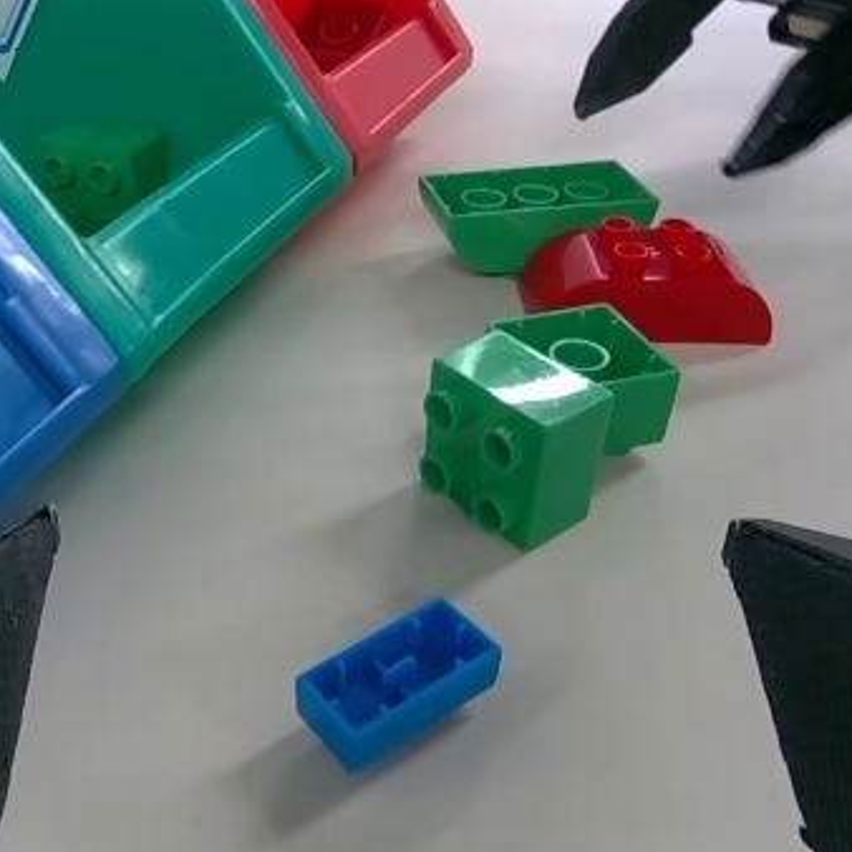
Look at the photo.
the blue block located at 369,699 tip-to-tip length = 33 millimetres
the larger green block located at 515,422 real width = 39 millimetres
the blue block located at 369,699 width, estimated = 18 millimetres
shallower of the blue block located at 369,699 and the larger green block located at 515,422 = the blue block
